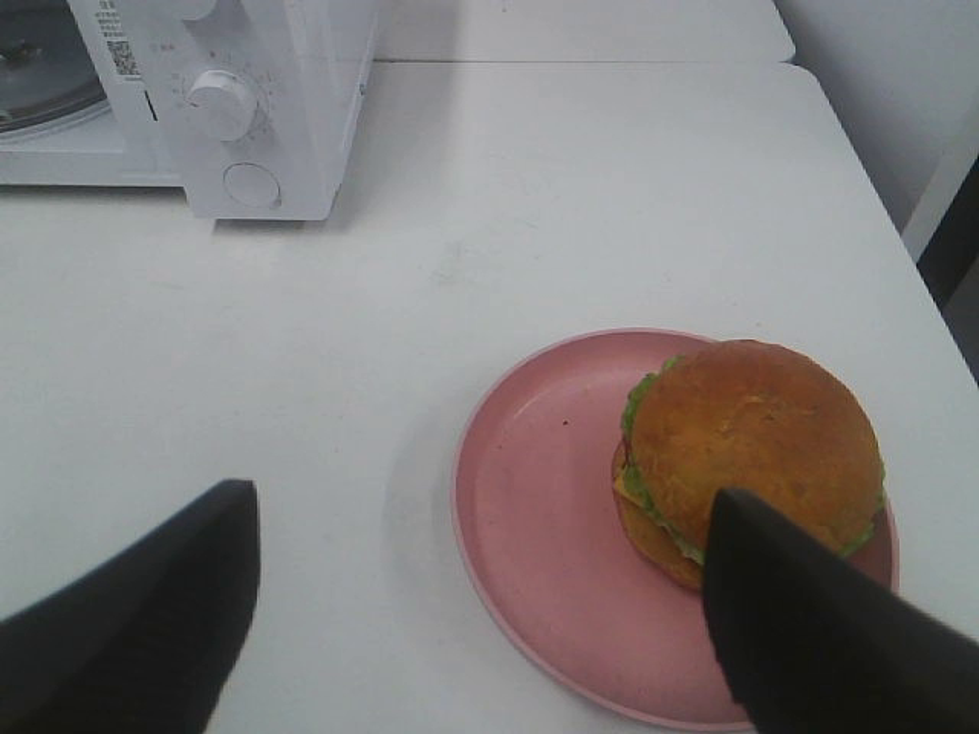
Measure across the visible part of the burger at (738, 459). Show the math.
True span ≈ 11.2 cm
Edge pixels: (613, 488), (872, 428)
Span in the image = √((872 - 613)² + (488 - 428)²) = 266 px
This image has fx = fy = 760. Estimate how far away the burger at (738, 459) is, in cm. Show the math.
Distance from the camera = focal length × true span / span in the image = 760 × 11.2 / 266 = 32.0 cm
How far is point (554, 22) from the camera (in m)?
0.740
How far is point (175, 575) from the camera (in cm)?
8.3
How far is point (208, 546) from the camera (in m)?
0.093
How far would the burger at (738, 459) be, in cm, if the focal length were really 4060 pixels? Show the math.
Distance from the camera = focal length × true span / span in the image = 4060 × 11.2 / 266 = 170.9 cm
